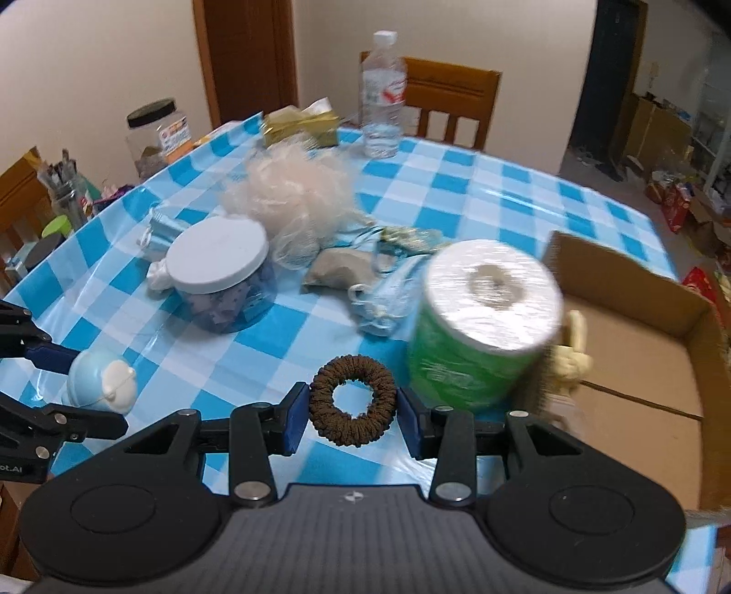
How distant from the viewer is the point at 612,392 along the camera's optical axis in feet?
0.810

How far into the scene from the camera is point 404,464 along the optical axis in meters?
0.237

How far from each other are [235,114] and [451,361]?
2.450 metres

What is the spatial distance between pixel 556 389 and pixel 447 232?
241 millimetres

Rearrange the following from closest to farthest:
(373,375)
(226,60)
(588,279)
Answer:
(373,375), (588,279), (226,60)

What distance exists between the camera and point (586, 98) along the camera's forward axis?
8.016 feet

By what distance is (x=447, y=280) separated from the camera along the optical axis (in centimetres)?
21.9

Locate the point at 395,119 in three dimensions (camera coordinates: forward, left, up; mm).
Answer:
(491, -68, 319)

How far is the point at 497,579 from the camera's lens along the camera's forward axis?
0.113 ft

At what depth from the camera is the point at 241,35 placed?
1.560 metres

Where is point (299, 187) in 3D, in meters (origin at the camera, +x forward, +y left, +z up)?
(0.308, 0.052, 0.120)

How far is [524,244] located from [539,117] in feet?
5.969

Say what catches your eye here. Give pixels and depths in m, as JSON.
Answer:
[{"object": "green paper roll", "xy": [484, 320], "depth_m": 0.198}, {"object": "counter", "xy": [502, 192], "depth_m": 0.482}, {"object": "box", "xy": [640, 347], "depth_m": 0.278}, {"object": "brown scrunchie", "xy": [352, 401], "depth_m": 0.271}]

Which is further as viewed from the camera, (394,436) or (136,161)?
(136,161)

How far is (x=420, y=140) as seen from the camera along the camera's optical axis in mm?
601

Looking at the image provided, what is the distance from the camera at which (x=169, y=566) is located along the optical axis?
0.111 ft

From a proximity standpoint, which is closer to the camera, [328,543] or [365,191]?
[328,543]

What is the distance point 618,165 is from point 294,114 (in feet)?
12.314
